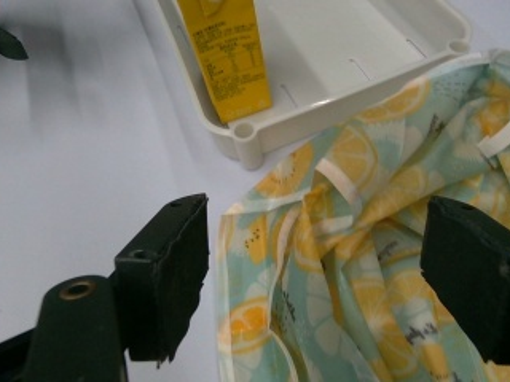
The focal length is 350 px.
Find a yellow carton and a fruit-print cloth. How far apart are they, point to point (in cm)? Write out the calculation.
Yellow carton: at (219, 19), depth ~ 19.8 cm
Fruit-print cloth: at (303, 307), depth ~ 15.0 cm
Difference across the image ~ 15.6 cm
Depth difference = 19.8 - 15.0 = 4.8 cm
Straight-line distance = sqrt(difference across the image**2 + depth difference**2) = sqrt(15.6**2 + 4.8**2) = 16.3 cm
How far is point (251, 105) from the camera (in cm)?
25.8
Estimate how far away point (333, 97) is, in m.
0.225
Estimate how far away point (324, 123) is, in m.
0.246
